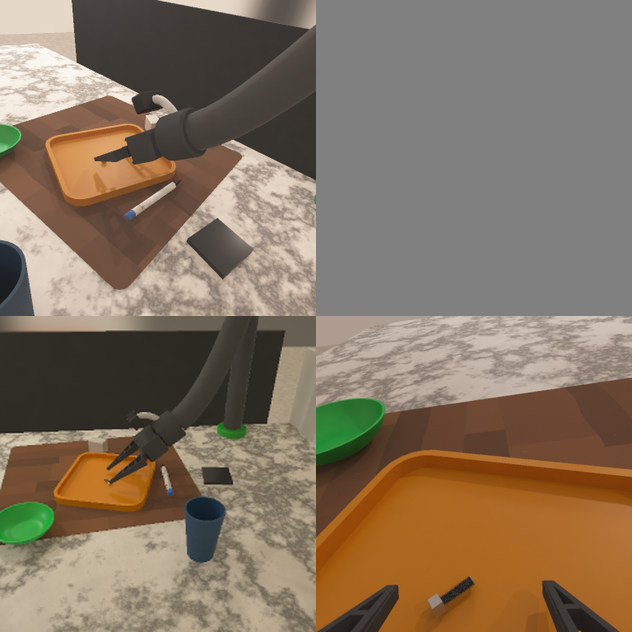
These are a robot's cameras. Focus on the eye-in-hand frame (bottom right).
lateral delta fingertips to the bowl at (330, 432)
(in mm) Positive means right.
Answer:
-174
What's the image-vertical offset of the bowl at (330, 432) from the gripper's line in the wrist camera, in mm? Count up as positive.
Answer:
90
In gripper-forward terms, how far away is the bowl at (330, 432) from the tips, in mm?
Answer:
183
